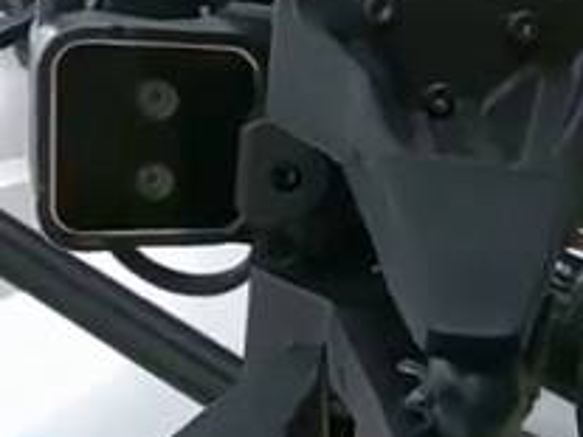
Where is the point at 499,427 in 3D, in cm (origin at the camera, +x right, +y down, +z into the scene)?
(2.9, 2.9, 12.3)

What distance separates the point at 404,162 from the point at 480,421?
4.8 centimetres

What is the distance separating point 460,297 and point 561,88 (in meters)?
0.049

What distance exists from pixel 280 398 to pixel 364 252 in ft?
0.358

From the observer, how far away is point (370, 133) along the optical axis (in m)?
0.155

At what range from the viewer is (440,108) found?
159 millimetres

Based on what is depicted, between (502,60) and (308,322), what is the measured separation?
2.63 inches

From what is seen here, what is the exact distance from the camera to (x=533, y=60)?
16.0 cm

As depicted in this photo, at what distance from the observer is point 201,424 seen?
0.082m

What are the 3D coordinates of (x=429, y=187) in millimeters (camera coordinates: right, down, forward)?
(23, -5, 147)

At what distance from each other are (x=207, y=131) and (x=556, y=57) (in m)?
0.090

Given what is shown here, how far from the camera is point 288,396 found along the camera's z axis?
89 mm

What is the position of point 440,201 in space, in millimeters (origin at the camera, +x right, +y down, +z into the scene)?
(24, -3, 144)

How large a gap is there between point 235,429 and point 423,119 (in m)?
0.089

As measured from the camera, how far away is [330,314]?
0.602 ft

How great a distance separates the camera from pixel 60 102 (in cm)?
21.0

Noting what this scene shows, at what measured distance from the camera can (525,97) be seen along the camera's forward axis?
0.158 meters

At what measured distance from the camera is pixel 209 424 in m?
0.082
